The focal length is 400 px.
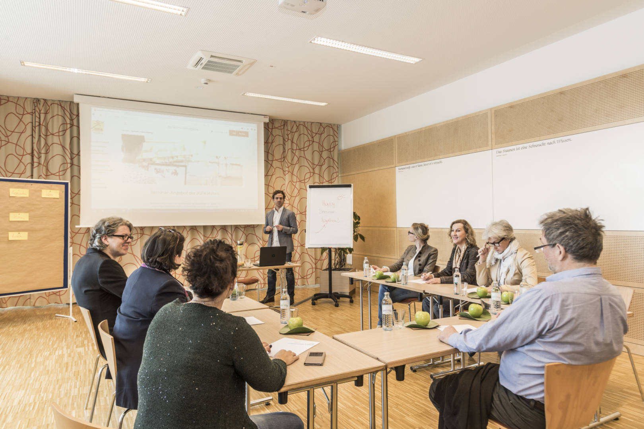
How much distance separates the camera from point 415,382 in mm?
3277

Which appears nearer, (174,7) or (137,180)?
(174,7)

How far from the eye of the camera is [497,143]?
5.00 m

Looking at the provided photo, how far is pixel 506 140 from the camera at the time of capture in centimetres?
490

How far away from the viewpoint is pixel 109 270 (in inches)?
98.7

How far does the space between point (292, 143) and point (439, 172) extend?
10.2 ft

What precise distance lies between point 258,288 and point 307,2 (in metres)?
3.75

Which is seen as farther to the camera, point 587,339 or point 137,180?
point 137,180

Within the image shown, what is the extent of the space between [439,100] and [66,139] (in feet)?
18.5

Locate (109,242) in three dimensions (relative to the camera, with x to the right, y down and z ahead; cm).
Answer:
(-149, 19, 281)

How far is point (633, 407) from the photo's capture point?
2777 mm

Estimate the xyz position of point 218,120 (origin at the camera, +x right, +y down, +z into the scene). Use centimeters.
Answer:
(-176, -161, 685)

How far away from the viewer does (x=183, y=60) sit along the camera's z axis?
468 cm

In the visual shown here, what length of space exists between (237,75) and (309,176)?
3.10m

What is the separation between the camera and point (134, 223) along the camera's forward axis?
625 cm

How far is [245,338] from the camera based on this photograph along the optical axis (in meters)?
1.33

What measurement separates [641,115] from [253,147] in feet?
17.7

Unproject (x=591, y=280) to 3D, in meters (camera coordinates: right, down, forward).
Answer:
(1.03, 0.25, 1.54)

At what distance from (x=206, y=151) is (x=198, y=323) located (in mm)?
5818

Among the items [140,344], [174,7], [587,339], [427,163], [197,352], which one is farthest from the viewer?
[427,163]

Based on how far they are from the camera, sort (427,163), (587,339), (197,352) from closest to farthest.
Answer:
(197,352) → (587,339) → (427,163)

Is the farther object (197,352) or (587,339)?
(587,339)

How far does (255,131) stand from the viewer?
717cm
